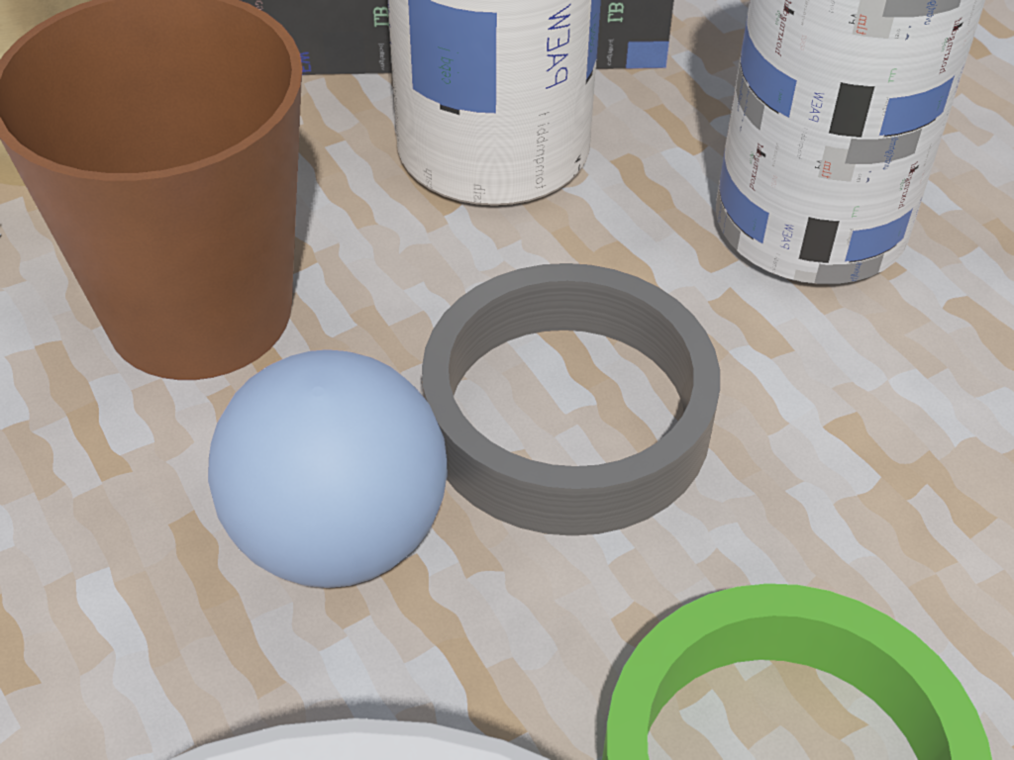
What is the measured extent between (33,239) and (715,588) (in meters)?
0.273

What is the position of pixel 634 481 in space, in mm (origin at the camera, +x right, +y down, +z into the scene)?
(37, 29, 400)

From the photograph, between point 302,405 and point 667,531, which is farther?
point 667,531

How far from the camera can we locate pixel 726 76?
56.3 centimetres

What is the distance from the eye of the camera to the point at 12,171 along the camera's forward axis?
20.09 inches

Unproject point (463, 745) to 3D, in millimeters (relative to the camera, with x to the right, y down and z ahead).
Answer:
(-8, 71, 269)

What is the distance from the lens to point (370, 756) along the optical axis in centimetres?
27.8

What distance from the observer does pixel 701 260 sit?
493mm

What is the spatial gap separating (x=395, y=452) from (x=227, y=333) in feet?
0.332

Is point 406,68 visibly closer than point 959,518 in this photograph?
No

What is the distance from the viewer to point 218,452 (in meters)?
0.372

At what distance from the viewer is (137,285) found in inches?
16.18

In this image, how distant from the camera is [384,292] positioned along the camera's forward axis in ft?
1.580

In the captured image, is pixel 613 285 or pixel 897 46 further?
pixel 613 285

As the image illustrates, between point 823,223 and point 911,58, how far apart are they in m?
0.067

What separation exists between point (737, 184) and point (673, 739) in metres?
0.195

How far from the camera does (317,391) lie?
1.195ft
